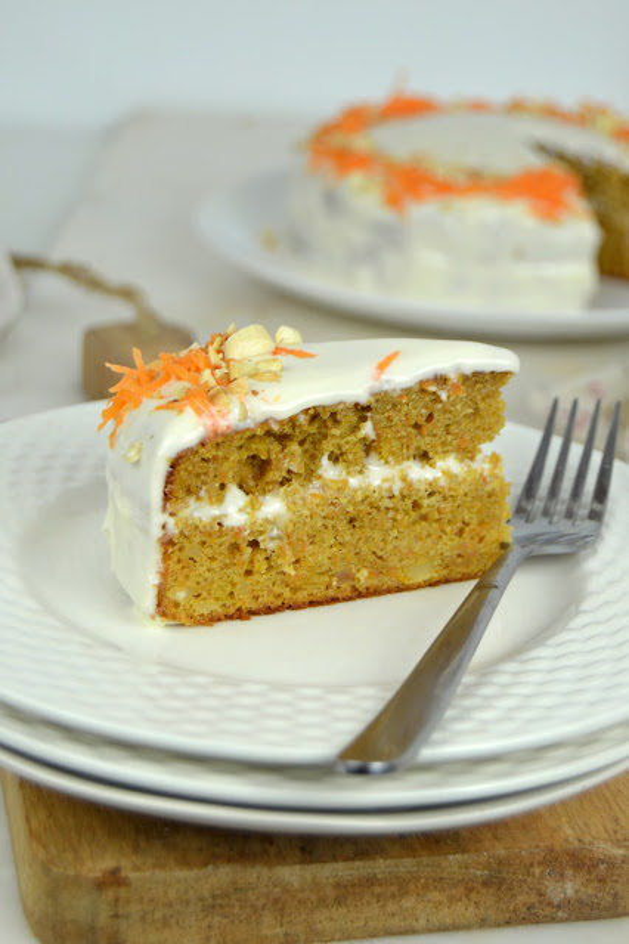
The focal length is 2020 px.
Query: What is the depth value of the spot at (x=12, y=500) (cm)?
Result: 71.8 cm.
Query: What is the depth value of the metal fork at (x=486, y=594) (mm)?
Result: 658 mm.
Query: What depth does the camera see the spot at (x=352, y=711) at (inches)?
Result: 23.2 in.
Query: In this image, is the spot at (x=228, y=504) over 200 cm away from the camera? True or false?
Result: False.
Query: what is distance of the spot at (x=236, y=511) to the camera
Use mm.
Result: 690 mm.
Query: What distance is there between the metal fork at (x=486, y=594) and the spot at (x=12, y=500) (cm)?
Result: 17.6 cm.
